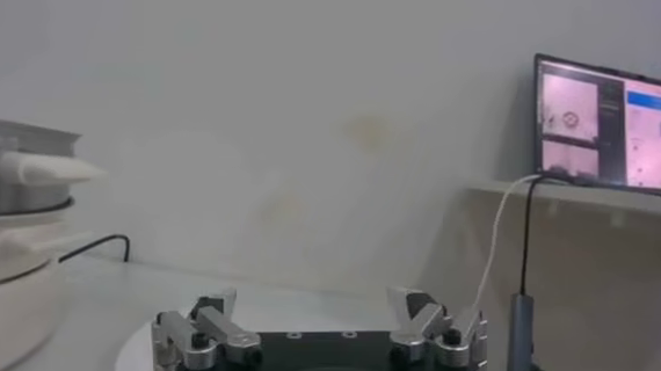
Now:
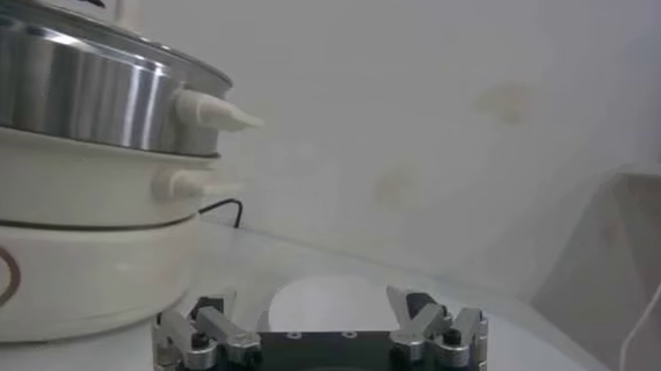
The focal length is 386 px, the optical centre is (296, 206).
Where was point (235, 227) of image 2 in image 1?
[125, 261]
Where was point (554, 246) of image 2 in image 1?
[419, 254]
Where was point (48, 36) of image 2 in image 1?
out of view
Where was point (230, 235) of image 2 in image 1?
[119, 270]
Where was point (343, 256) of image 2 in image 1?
[234, 280]
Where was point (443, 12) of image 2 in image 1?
[307, 53]
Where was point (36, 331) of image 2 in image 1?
out of view
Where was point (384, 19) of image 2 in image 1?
[255, 59]
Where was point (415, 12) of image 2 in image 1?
[283, 53]
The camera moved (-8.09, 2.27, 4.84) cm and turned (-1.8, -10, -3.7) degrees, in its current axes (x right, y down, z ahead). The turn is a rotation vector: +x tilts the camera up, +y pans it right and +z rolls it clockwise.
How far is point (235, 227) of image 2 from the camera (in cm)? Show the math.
Same point in image 1: (125, 261)
Lens distortion: small
Corrected for the turn = (125, 261) rotated by (1.8, 10, 3.7) degrees = (198, 237)
Parallax in x = 198 − 235 = -37 px
Pixels from centre = 198 − 296 = -98 px
Depth = (focal length × move right − pixels from centre × move ahead) / parallax = (386 × (-8.09) − (-98) × 4.84) / (-37) = (-3122.74 − (-474.32)) / (-37) = -2648.42 / (-37) = 71.6 cm
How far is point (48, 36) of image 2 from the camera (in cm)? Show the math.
Same point in image 1: out of view, so can't triangulate
Depth ≈ 22.6 cm
